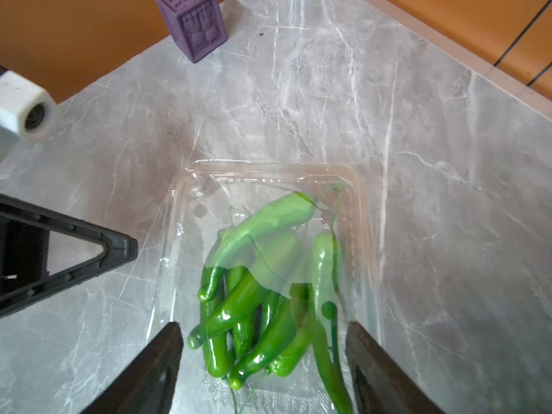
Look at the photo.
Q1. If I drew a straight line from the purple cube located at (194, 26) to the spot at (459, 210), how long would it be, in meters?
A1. Straight line: 0.332 meters.

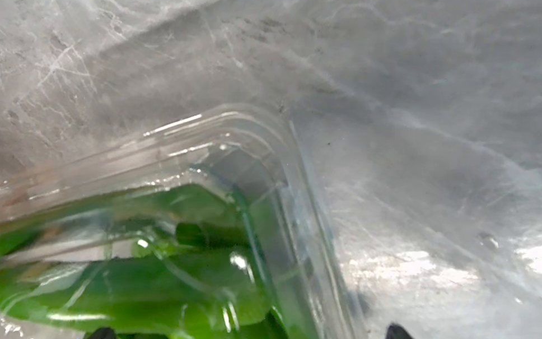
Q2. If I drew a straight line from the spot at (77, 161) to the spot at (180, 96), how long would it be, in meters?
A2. Straight line: 0.070 meters.

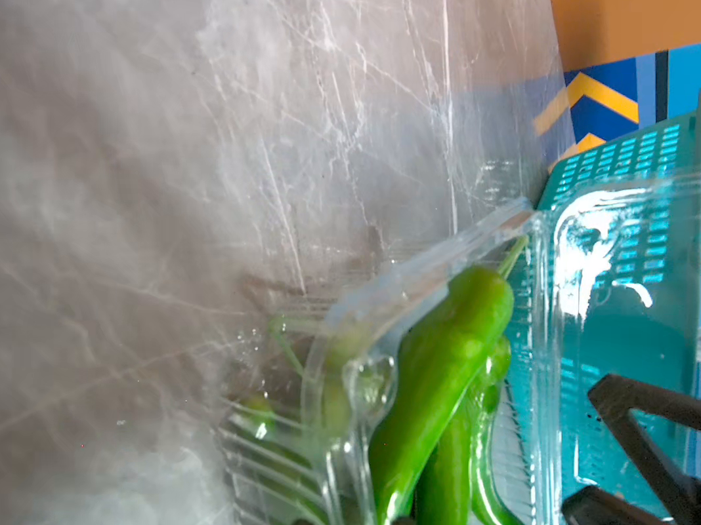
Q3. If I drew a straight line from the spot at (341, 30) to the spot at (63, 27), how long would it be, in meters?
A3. Straight line: 0.093 meters.

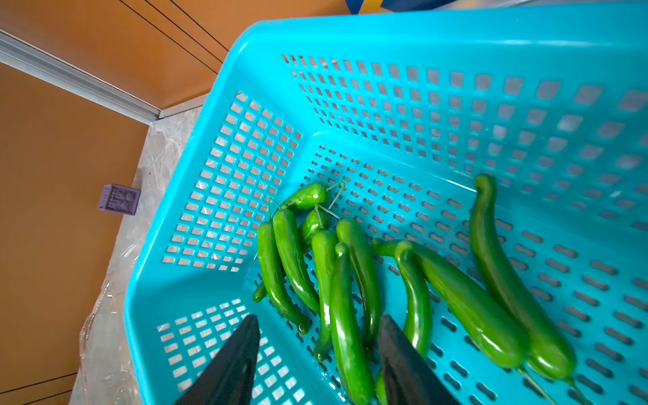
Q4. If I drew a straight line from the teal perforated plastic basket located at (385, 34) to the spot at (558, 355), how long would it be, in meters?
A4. Straight line: 0.161 meters.

